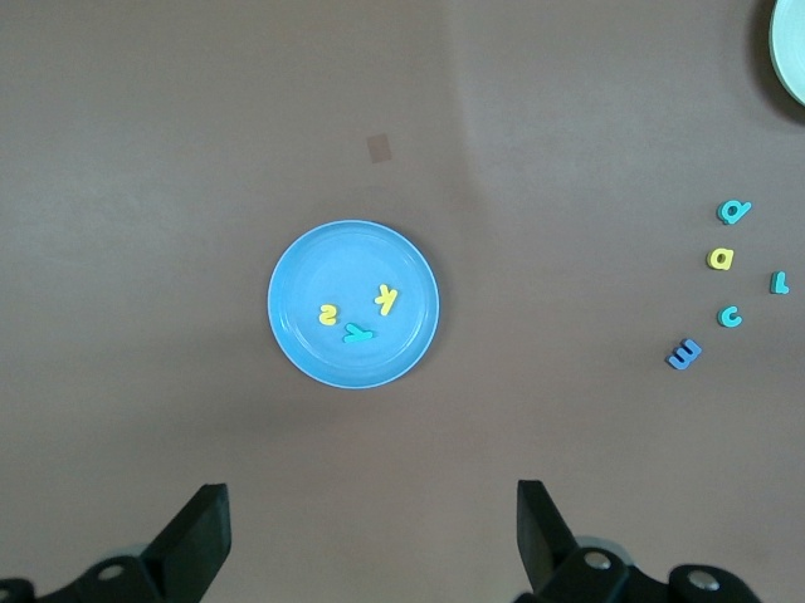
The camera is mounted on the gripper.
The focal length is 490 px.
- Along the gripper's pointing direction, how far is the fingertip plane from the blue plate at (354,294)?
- 0.418 m
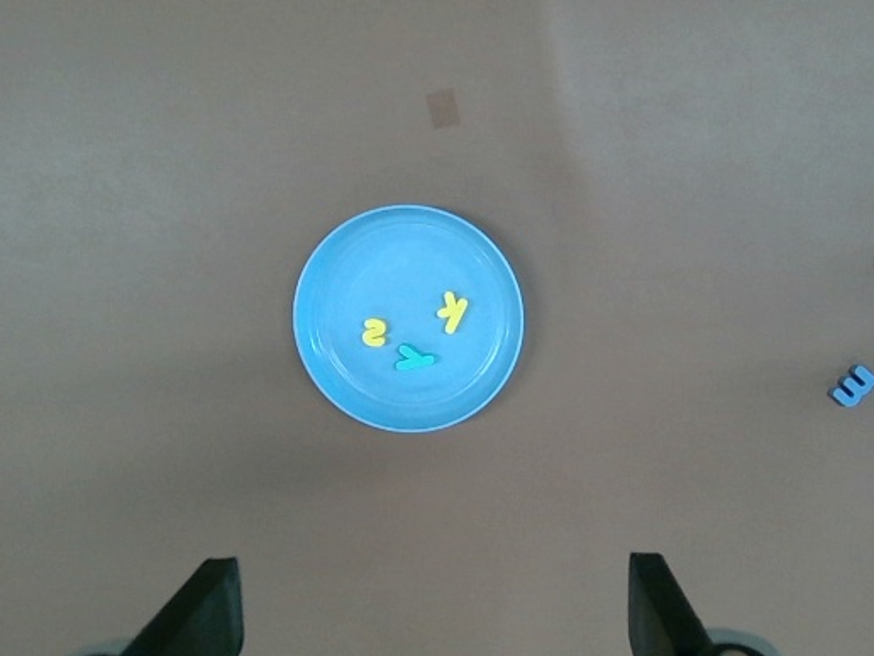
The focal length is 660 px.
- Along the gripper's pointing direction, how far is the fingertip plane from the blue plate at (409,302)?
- 0.419 m
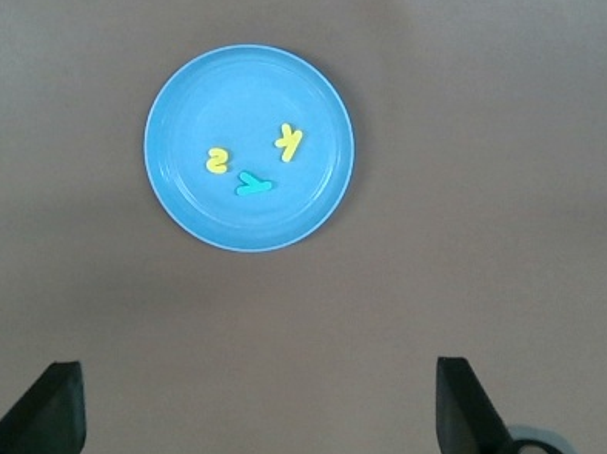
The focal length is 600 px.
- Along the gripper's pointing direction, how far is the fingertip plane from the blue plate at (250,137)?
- 0.418 m
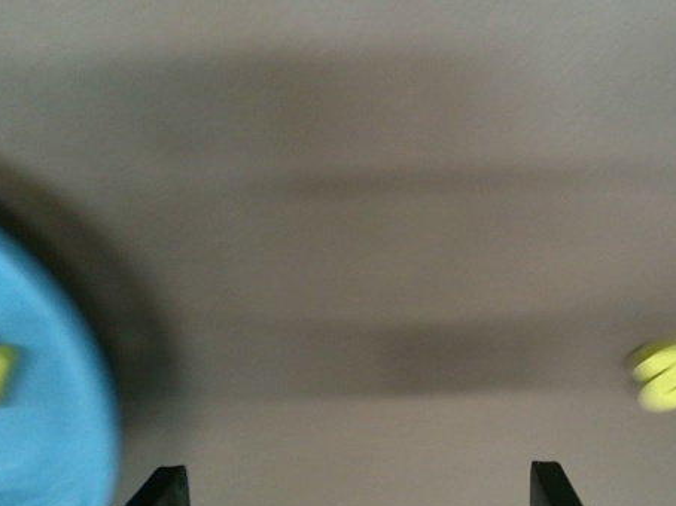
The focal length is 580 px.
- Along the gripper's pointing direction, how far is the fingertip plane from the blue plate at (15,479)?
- 0.076 m
